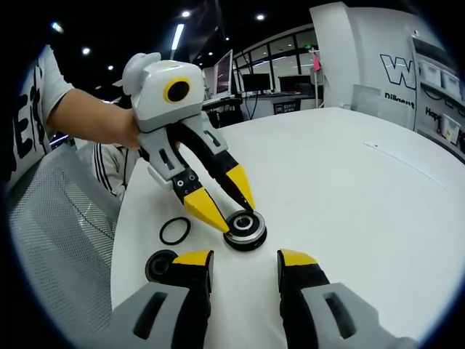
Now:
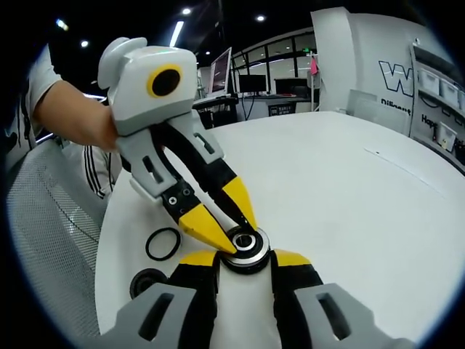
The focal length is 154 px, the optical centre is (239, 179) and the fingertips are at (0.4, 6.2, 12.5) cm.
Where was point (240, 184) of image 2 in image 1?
[241, 170]
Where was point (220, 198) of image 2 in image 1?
[224, 182]
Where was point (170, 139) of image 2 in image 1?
[183, 135]
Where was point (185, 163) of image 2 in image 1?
[196, 154]
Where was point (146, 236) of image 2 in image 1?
[160, 225]
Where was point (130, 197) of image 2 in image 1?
[145, 189]
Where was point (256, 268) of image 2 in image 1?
[253, 245]
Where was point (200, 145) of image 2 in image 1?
[209, 139]
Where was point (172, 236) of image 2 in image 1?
[183, 224]
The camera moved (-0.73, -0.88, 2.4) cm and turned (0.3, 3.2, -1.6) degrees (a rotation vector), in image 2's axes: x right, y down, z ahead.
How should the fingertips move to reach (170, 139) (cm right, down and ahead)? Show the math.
Match in image 1: (183, 135)
Lens distortion: small
With the camera's turn undone = (183, 135) rotated by (-0.3, -3.2, 1.6) degrees = (174, 133)
Shift in y = 133 − 139 = -6 px, too small to triangulate
Estimated depth ≈ 13.4 cm
Right of the camera ≈ -6.6 cm
Down from the camera ≈ -3.8 cm
From the fingertips = (right, down, depth) − fingertips = (-6.6, -3.8, 13.4) − (0.4, 6.2, 12.5) = (-7.0, -10.0, 0.9) cm
If I closed now, would that point be between the fingertips? no
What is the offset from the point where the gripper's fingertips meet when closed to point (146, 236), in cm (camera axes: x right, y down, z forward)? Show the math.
Match in image 1: (160, 225)
Lens distortion: too large to triangulate
Estimated depth ≈ 15.2 cm
Right of the camera ≈ -11.2 cm
Down from the camera ≈ 6.9 cm
From the fingertips = (right, down, depth) − fingertips = (-11.2, 6.9, 15.2) − (0.4, 6.2, 12.5) = (-11.6, 0.7, 2.7) cm
If I closed now, would that point be between the fingertips? no
